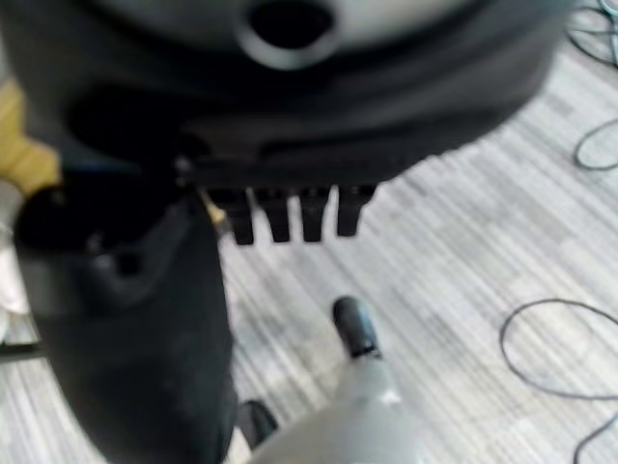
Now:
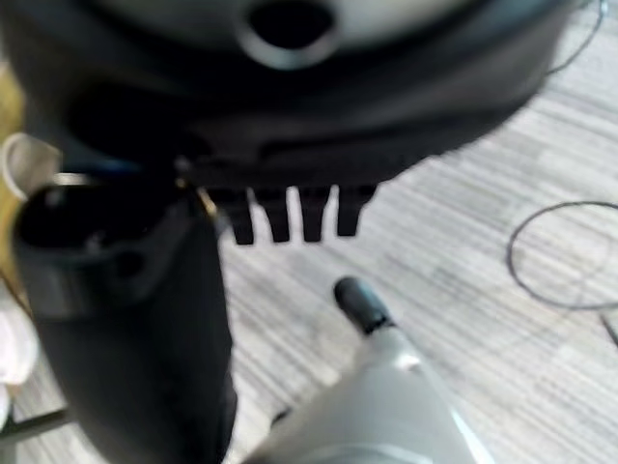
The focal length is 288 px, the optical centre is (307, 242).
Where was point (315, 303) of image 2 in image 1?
[312, 310]
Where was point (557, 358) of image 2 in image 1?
[514, 427]
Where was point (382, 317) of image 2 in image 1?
[372, 345]
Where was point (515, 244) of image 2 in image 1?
[514, 318]
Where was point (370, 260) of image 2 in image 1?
[375, 287]
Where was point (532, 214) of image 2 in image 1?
[537, 293]
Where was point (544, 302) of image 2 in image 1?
[520, 375]
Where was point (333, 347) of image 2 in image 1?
[317, 356]
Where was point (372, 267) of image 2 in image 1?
[375, 294]
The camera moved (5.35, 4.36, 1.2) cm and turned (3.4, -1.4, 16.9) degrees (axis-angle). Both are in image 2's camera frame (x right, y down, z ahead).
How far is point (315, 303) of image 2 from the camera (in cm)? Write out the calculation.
In image 1: (312, 310)
Lens distortion: small
Corrected for the turn = (312, 310) rotated by (-3.4, 1.4, -16.9) degrees = (342, 323)
Shift in x = 342 − 315 = 27 px
Pixels from centre = 342 − 307 = 35 px
Depth = (focal length × move right − pixels from centre × move ahead) / shift = (288 × 5.35 − 35 × 1.2) / 27 = (1540.8 − 42) / 27 = 1498.8 / 27 = 55.5 cm
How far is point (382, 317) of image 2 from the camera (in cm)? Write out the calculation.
In image 1: (372, 345)
Lens distortion: small
Corrected for the turn = (372, 345) rotated by (-3.4, 1.4, -16.9) degrees = (411, 340)
Shift in x = 411 − 382 = 29 px
Pixels from centre = 411 − 307 = 104 px
Depth = (focal length × move right − pixels from centre × move ahead) / shift = (288 × 5.35 − 104 × 1.2) / 29 = (1540.8 − 124.8) / 29 = 1416 / 29 = 48.8 cm
